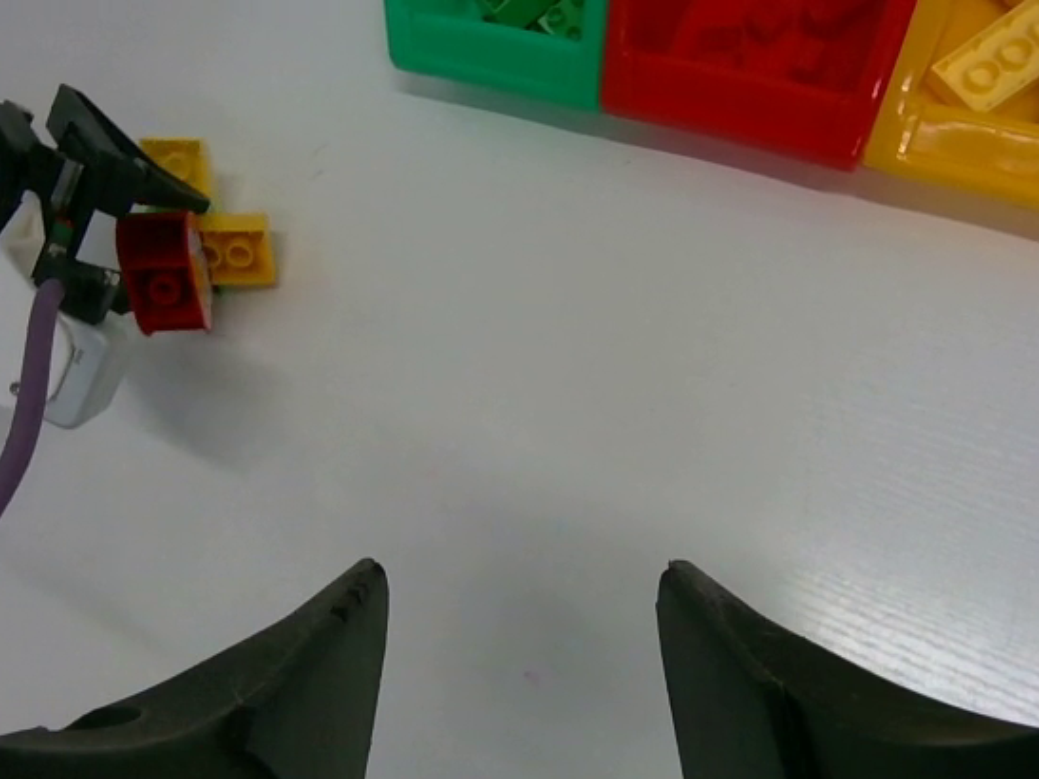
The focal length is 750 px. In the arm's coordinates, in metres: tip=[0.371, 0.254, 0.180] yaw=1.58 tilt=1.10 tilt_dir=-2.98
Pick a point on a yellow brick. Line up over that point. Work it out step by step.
Yellow brick: at (238, 246)
Where the gripper would land: (652, 611)
Gap right in the picture ~ -0.205 m
Gap up in the picture ~ 0.194 m
Picture right, in the arm's axes = (cos(yaw), sin(yaw)) = (cos(1.58), sin(1.58)) = (-0.009, 1.000)
Picture up, in the arm's axes = (-sin(yaw), cos(yaw)) = (-1.000, -0.009)
Move = gap right * picture right + gap up * picture up = -0.205 * (-0.009, 1.000) + 0.194 * (-1.000, -0.009) = (-0.192, -0.207) m
Goal = tip + move = (0.371, 0.254) + (-0.192, -0.207) = (0.179, 0.047) m
Distance to move = sqrt((-0.192)**2 + (-0.207)**2) = 0.282 m
Lined up before the move (within 0.02 m)? 0.282 >= 0.02, so no
